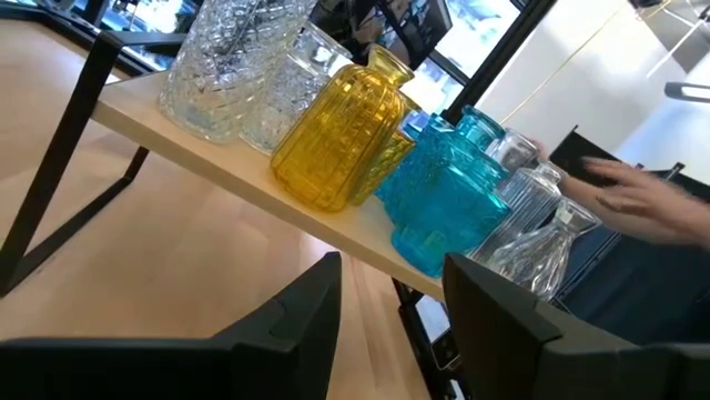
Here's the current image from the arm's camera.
(1) More than 10 cm between the camera and the amber vases @ (338, 138)?
A) Yes
B) No
Solution: A
(2) Which one's nearer, the shelf @ (223, 150) or the spot at (95, 357)?
A) the shelf @ (223, 150)
B) the spot at (95, 357)
Solution: B
(3) Find the depth of the spot at (484, 207).
A) 27.2 cm
B) 43.7 cm
C) 112.5 cm
D) 70.1 cm
Solution: A
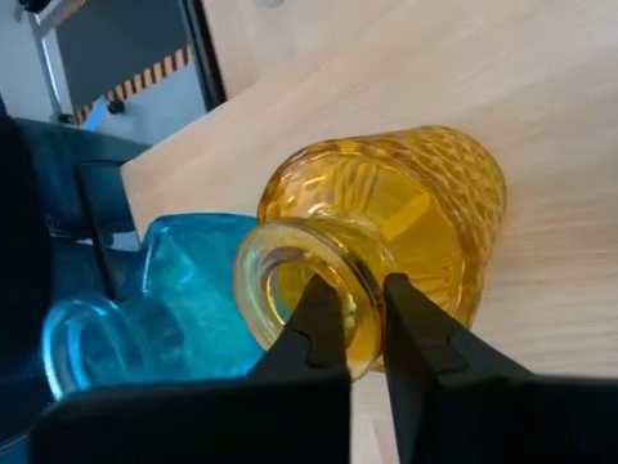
(4) More than 32 cm between the camera and the spot at (420, 38)?
A) No
B) Yes
Solution: A
(5) Which one's nearer, the amber vase @ (421, 208) or the spot at (477, 96)?
A) the spot at (477, 96)
B) the amber vase @ (421, 208)
Solution: B
(6) Find the depth of the spot at (365, 320).
A) 10.2 cm
B) 4.7 cm
Solution: A
